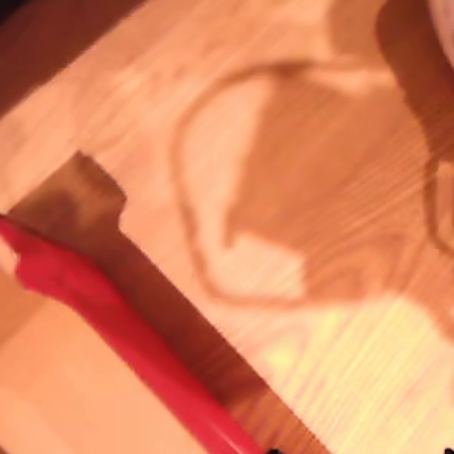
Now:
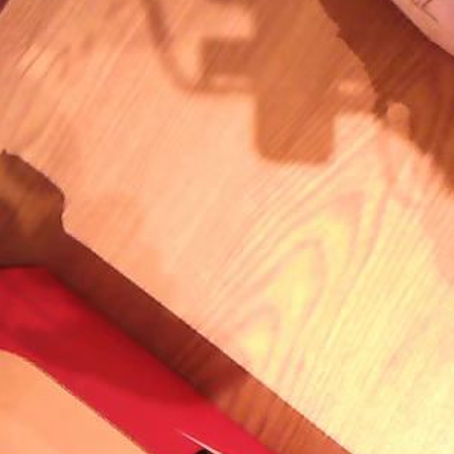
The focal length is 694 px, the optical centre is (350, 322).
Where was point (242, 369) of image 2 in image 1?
[263, 381]
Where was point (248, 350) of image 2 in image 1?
[272, 364]
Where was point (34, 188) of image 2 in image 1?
[99, 188]
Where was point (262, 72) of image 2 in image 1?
[333, 119]
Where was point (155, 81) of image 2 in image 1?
[233, 113]
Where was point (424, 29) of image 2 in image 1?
out of view
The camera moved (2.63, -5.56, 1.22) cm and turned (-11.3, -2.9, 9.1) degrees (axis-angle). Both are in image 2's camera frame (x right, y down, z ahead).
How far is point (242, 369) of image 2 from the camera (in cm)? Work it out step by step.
Match in image 1: (263, 381)
Lens distortion: small
Without the rotation = (263, 381) rotated by (11.3, 2.9, -9.1) degrees = (298, 254)
Disparity in y = 254 - 369 = -115 px
Pixels from centre = 254 - 322 = -68 px
Depth = (focal length * move down - pixels from centre * move ahead) / disparity = (694 * (-5.56) - (-68) * 1.22) / (-115) = (-3858.64 - (-82.96)) / (-115) = -3775.68 / (-115) = 32.8 cm
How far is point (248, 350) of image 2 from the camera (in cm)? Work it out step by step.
Match in image 1: (272, 364)
Lens distortion: small
Without the rotation = (272, 364) rotated by (11.3, 2.9, -9.1) degrees = (304, 236)
Disparity in y = 236 - 350 = -114 px
Pixels from centre = 236 - 322 = -86 px
Depth = (focal length * move down - pixels from centre * move ahead) / disparity = (694 * (-5.56) - (-86) * 1.22) / (-114) = (-3858.64 - (-104.92)) / (-114) = -3753.72 / (-114) = 32.9 cm
